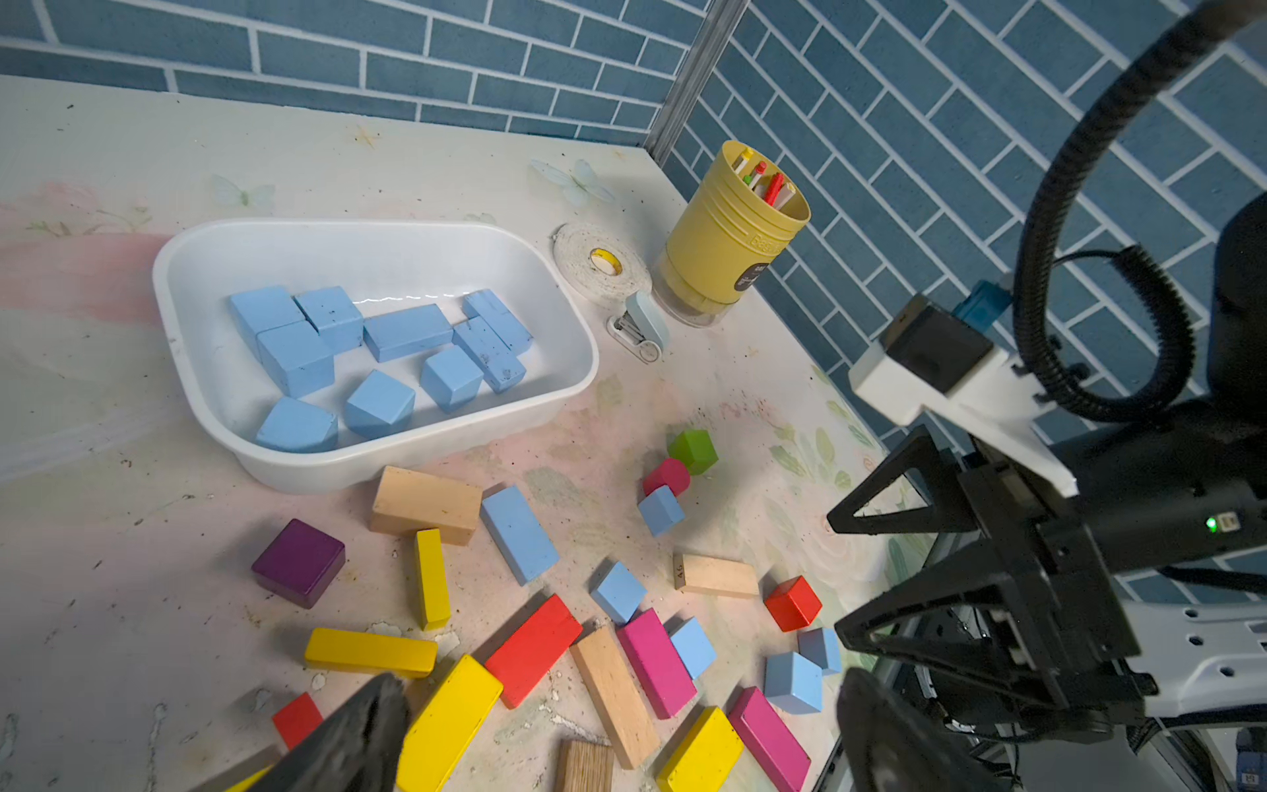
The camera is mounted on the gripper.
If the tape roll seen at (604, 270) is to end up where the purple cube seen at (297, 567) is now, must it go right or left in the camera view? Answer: left
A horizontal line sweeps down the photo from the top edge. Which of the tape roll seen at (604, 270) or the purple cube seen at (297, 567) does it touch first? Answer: the tape roll
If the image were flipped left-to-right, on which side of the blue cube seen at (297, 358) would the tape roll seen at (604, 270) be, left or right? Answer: left
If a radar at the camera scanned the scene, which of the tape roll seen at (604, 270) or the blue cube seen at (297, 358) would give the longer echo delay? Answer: the tape roll
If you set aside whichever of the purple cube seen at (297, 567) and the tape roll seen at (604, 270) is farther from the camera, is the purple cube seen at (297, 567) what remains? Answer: yes
